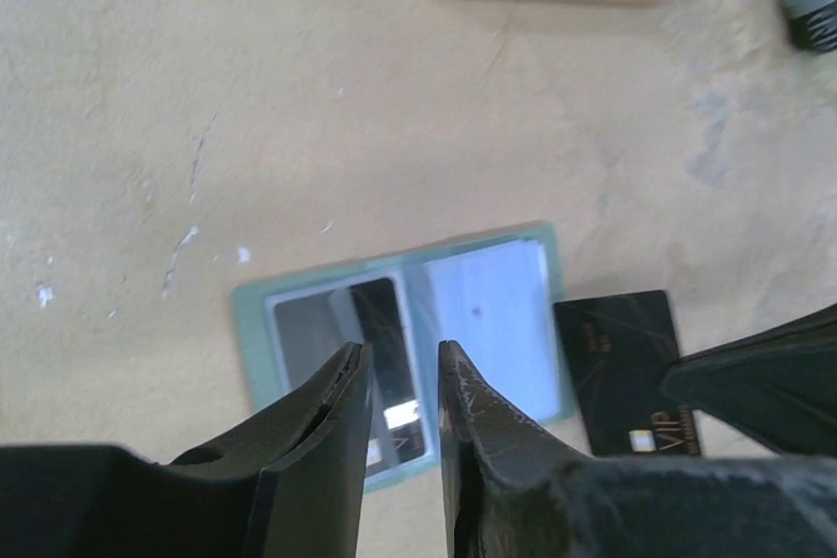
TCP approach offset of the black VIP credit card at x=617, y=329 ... 6.4 cm
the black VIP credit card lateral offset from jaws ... right: 9.4 cm
